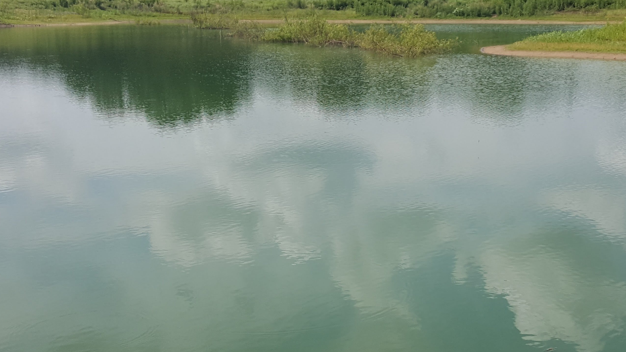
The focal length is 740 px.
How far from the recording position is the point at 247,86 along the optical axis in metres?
20.1

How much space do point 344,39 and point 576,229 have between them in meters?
24.8

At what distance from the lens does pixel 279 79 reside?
70.2 feet

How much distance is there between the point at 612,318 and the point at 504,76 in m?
15.5

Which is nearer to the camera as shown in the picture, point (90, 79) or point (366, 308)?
point (366, 308)

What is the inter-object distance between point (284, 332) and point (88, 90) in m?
15.1

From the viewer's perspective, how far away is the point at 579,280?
683 cm

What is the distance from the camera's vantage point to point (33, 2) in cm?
5733

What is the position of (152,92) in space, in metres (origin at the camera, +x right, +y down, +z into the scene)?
(-3.98, -2.11, 19.16)

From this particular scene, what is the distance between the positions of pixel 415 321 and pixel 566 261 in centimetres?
206

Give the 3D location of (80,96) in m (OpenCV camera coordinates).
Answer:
(-5.63, -1.95, 18.80)

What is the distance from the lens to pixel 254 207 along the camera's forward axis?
9247mm

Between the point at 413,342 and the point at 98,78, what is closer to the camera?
the point at 413,342

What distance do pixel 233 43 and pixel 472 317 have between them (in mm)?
29318

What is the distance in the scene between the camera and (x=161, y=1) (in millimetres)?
61129

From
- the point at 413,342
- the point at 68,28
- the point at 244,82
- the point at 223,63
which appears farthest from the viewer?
the point at 68,28

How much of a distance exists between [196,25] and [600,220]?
136 ft

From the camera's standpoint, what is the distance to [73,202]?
9.75m

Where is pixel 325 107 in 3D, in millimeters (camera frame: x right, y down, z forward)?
(304, -1534, 16544)

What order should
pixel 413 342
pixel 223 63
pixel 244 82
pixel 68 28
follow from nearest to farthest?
pixel 413 342, pixel 244 82, pixel 223 63, pixel 68 28

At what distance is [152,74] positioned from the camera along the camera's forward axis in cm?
2294

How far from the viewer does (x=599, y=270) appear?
23.1 ft
